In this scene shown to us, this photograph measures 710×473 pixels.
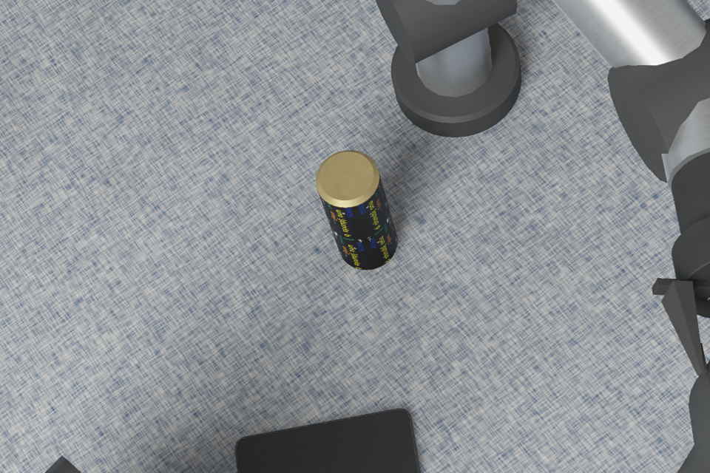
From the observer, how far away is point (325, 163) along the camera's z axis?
1.46 metres

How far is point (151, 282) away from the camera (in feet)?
5.20

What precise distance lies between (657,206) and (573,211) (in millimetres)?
73

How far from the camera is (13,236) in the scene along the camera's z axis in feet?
5.34

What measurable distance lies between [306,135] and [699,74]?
0.52 meters

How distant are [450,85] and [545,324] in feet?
0.75

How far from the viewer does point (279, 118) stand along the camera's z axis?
1640 millimetres

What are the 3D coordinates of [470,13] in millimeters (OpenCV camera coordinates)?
(95, -184, 1460)

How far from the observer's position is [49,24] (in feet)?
5.65

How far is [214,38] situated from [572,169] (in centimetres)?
37.0

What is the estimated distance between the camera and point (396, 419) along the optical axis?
1489 mm

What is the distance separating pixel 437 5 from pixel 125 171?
0.36 m

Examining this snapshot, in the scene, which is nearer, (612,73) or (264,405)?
(612,73)

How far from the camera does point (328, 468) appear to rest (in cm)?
147.9

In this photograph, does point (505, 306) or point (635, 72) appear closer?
point (635, 72)

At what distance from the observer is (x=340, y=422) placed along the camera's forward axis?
149.5 cm

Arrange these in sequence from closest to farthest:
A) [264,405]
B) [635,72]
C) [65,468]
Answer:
1. [65,468]
2. [635,72]
3. [264,405]

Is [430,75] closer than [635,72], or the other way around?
[635,72]

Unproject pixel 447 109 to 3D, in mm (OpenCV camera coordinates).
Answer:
(83, -113, 1579)

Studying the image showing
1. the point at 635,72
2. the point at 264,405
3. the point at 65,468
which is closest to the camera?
the point at 65,468

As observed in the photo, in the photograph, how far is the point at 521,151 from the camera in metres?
1.59

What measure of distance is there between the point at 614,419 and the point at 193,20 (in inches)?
22.27

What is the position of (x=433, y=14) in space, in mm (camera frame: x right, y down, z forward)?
(65, -182, 1450)
